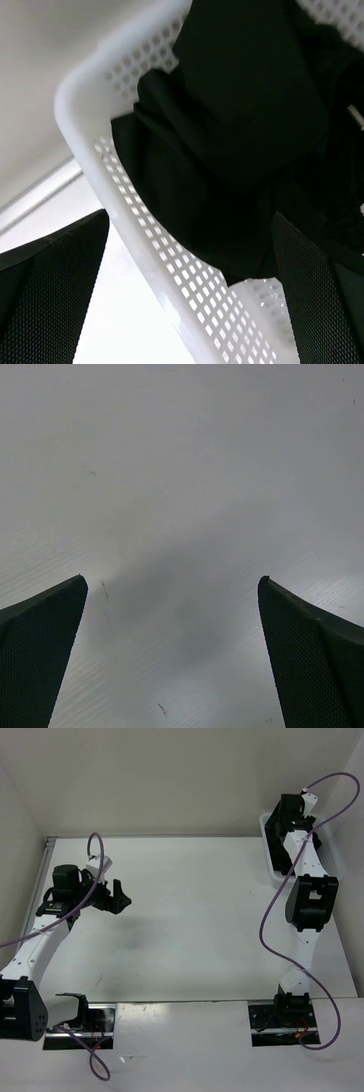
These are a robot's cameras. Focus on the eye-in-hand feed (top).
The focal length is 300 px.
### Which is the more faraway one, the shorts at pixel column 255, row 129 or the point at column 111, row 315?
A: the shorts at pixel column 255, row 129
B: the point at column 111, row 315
B

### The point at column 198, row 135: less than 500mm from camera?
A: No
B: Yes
B

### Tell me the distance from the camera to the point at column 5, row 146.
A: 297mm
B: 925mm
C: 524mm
A

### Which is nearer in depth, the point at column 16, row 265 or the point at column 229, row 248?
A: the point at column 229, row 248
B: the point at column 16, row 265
B

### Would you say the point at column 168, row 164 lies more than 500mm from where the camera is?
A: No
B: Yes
A

